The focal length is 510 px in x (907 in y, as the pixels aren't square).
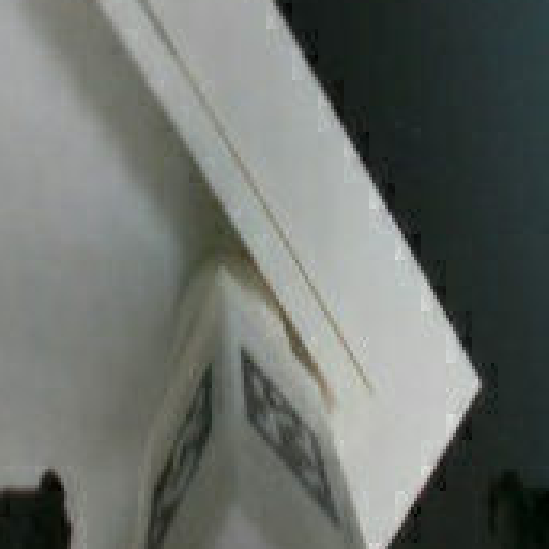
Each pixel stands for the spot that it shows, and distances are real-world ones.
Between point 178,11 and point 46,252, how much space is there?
2.41 inches

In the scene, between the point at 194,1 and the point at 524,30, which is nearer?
the point at 194,1

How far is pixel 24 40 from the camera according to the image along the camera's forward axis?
135mm

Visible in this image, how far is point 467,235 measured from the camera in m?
0.162

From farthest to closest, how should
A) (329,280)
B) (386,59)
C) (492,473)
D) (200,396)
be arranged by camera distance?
(492,473) > (386,59) > (329,280) > (200,396)

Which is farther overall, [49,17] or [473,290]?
[473,290]

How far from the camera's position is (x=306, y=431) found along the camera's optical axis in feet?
0.338

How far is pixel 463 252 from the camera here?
0.532 feet

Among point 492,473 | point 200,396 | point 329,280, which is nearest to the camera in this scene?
point 200,396

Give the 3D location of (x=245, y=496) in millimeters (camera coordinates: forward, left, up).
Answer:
(68, 4, -17)

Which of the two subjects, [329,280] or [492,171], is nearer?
[329,280]

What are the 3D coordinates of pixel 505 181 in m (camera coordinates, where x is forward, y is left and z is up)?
(0.161, -0.071, 0.016)

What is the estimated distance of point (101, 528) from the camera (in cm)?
15.8

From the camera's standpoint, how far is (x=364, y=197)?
4.96 inches

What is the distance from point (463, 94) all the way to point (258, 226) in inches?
2.84

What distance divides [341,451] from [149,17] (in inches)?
3.06

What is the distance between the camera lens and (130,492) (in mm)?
157

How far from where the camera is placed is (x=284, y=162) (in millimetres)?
122

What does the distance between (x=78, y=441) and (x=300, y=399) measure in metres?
0.078

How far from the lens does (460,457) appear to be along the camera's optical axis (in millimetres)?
172

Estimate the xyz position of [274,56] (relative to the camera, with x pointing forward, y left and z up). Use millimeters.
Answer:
(118, 0, 29)

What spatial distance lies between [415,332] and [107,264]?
87mm

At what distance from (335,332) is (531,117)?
77 millimetres
